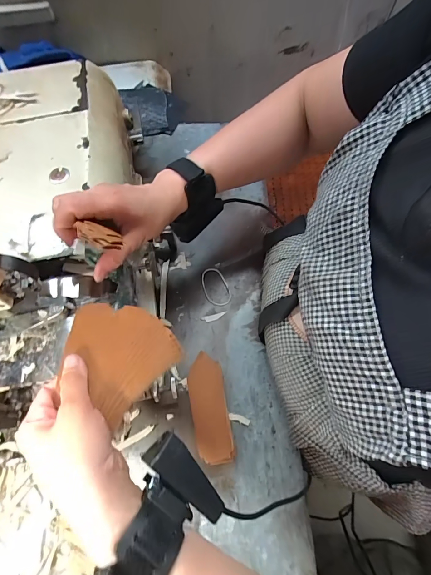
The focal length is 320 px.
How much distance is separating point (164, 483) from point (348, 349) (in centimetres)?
16.4

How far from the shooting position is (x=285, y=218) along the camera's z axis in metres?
0.737

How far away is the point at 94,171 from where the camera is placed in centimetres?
39.1

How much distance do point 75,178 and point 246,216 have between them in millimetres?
254

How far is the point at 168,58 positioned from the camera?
623 millimetres

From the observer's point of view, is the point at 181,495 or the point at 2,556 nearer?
the point at 181,495

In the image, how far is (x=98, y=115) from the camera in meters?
0.440

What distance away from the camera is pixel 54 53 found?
0.552 meters

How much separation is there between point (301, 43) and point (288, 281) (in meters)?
0.581

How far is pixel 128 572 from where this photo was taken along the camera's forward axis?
0.189 m

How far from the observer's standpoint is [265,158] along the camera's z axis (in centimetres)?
37.3

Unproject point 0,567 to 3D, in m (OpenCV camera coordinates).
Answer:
(-0.234, 0.303, 0.351)

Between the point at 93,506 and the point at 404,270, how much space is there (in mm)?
238

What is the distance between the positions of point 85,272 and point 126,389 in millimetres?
163

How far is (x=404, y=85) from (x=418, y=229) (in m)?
0.105

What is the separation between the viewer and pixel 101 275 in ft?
1.047

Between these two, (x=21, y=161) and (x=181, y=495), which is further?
(x=21, y=161)

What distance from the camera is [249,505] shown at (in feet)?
1.206

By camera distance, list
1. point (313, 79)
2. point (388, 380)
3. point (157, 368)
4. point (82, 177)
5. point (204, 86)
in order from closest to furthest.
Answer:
point (388, 380) → point (157, 368) → point (313, 79) → point (82, 177) → point (204, 86)

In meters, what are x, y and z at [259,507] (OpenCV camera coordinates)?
(0.050, 0.248, 0.365)

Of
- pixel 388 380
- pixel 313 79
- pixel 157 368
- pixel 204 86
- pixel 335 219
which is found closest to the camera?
pixel 388 380

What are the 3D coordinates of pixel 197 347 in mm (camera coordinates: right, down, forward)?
(-25, 82, 442)

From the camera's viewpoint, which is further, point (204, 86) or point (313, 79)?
point (204, 86)
